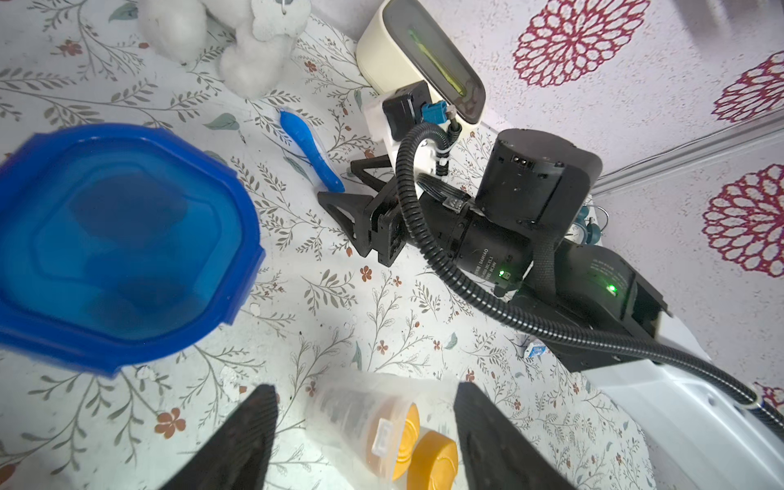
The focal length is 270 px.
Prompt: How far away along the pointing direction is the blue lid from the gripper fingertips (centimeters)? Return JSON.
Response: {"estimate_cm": 4.6}

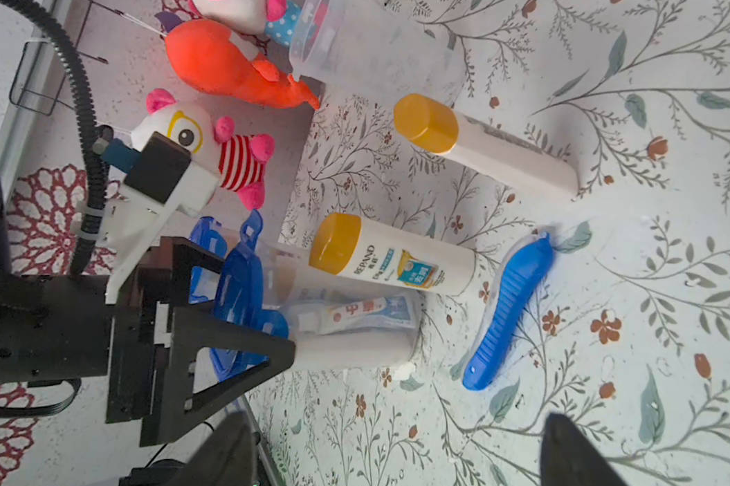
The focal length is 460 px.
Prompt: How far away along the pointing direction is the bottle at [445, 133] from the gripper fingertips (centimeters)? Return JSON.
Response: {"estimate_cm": 15.5}

